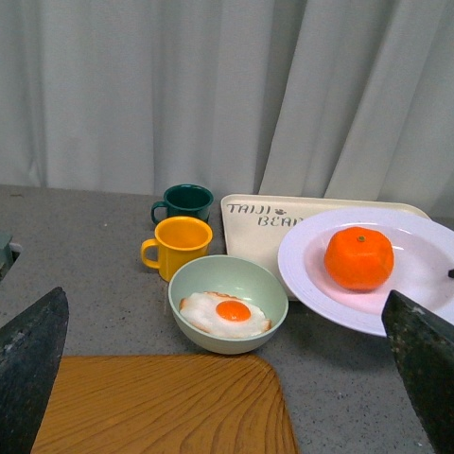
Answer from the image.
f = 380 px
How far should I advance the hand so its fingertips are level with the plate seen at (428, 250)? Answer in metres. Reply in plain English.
The axial distance from the jaws to the plate seen at (428, 250) is 0.30 metres.
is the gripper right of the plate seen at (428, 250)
nope
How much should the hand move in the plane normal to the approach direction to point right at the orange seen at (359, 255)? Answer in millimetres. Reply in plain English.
The sideways and vertical offset from the gripper's axis to the orange seen at (359, 255) is 182 millimetres right and 165 millimetres down.
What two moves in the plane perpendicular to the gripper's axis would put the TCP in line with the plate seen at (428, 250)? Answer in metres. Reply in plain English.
In the gripper's own frame, pointing the fingers straight at the plate seen at (428, 250) calls for a shift of 0.28 metres right and 0.18 metres down.
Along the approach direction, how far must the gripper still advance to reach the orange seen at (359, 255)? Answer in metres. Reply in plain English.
The forward distance from the fingertips along the tool axis to the orange seen at (359, 255) is 0.27 metres.
